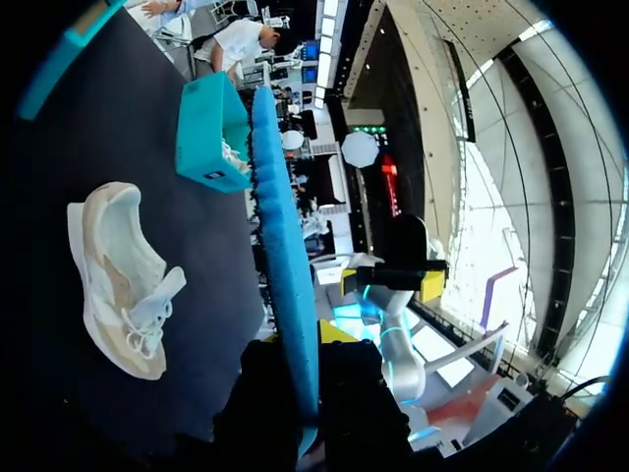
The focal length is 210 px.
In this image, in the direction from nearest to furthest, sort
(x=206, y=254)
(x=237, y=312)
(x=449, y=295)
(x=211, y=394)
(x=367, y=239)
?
1. (x=211, y=394)
2. (x=206, y=254)
3. (x=237, y=312)
4. (x=449, y=295)
5. (x=367, y=239)

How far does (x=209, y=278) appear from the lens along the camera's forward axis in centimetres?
56.1

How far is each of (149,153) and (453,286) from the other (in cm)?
621.4

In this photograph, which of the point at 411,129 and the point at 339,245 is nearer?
the point at 411,129

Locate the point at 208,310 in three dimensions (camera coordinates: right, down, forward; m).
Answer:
(-0.292, 0.196, 0.514)

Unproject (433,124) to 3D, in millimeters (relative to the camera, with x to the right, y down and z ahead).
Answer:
(3285, -3148, 4267)

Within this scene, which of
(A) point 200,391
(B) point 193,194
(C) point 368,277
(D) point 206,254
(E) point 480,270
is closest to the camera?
(C) point 368,277

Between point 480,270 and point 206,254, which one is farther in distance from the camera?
point 480,270

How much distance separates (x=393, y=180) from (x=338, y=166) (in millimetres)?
1986

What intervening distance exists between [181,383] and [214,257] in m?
0.41

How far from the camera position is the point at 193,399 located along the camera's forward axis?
0.30 meters

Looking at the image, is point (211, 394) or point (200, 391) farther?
point (211, 394)

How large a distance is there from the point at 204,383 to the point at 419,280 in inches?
20.65

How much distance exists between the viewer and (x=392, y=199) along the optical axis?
658.9 centimetres

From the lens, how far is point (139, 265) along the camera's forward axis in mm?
205

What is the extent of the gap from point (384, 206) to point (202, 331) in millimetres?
6941

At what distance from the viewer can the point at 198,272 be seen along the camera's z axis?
497 millimetres

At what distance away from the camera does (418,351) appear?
2.98m

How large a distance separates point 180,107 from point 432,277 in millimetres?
673

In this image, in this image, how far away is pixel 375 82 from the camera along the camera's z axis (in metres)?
5.77

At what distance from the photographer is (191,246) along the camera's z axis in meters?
0.48

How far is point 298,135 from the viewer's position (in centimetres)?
450.6

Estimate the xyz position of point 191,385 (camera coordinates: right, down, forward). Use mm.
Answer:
(-270, 324, 320)
